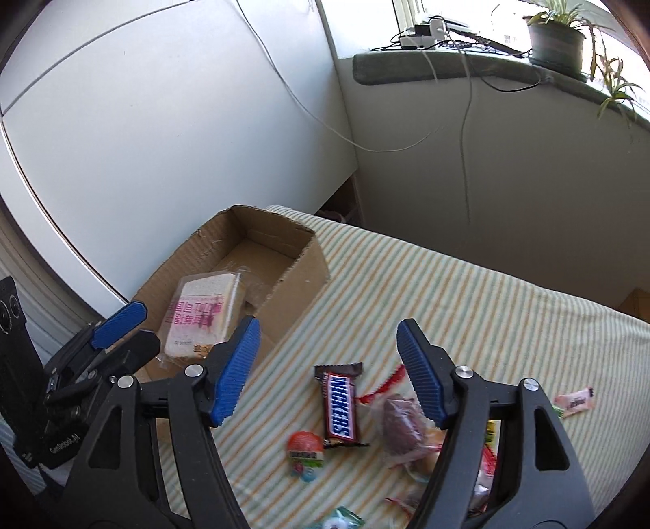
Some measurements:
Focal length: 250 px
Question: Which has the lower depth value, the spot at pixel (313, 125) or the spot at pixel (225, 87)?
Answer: The spot at pixel (225, 87).

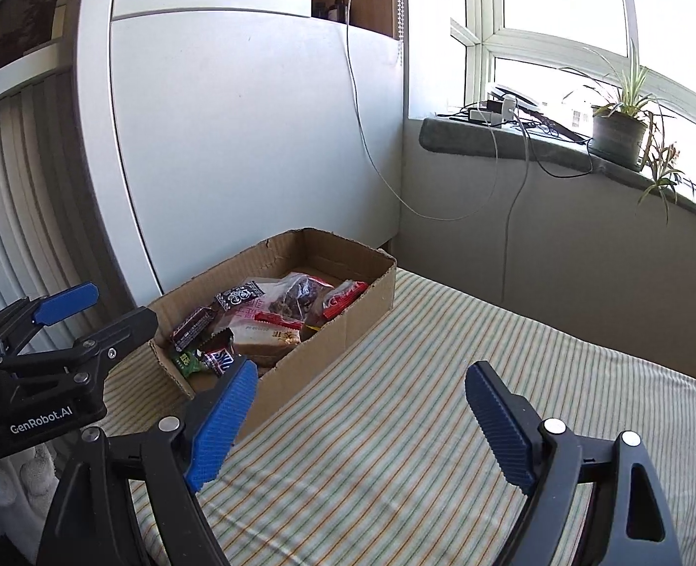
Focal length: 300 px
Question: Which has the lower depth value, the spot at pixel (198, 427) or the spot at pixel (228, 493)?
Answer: The spot at pixel (198, 427).

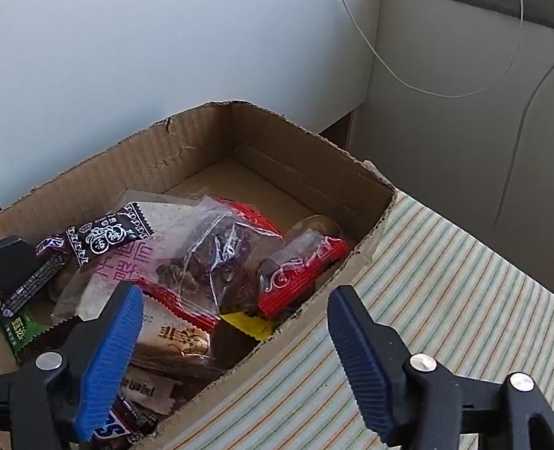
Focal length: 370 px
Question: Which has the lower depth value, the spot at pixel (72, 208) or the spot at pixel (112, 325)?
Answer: The spot at pixel (112, 325).

